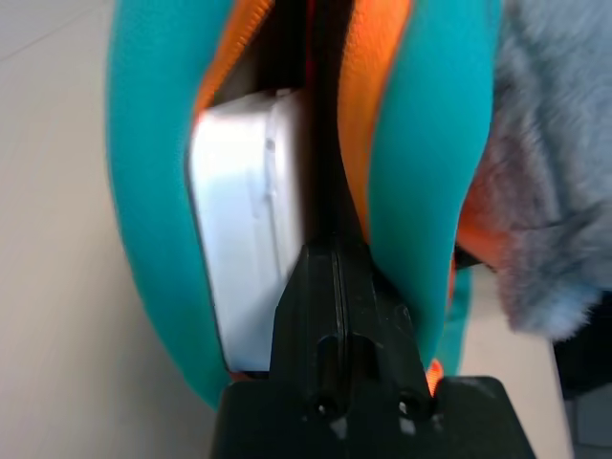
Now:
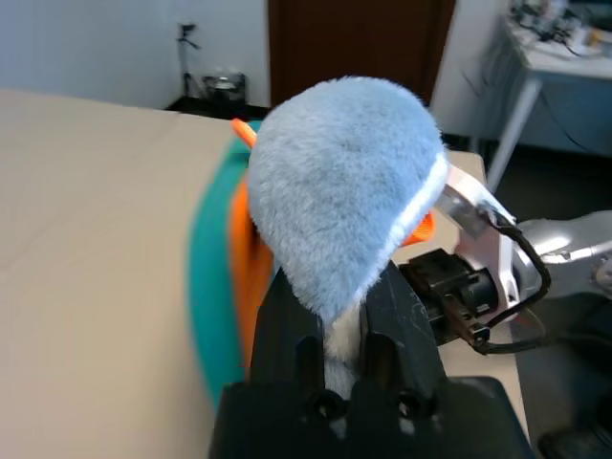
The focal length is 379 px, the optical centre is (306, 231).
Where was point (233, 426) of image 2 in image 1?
on the gripper
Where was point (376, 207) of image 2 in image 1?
moved
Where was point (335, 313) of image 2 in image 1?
moved
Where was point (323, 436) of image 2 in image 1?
on the gripper
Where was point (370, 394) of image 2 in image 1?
on the gripper
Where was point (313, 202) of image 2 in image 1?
moved
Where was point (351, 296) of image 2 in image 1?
moved
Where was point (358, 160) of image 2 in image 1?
moved
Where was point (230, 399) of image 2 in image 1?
on the gripper
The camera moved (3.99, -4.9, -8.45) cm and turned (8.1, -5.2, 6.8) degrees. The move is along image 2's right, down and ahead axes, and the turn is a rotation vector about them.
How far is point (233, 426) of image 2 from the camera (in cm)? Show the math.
Same point in image 1: it moves with the camera, so can't triangulate
Depth by eye ≈ 5.9 cm
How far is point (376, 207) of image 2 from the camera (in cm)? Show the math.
Same point in image 1: it moved, so can't triangulate
Depth by eye ≈ 9.2 cm
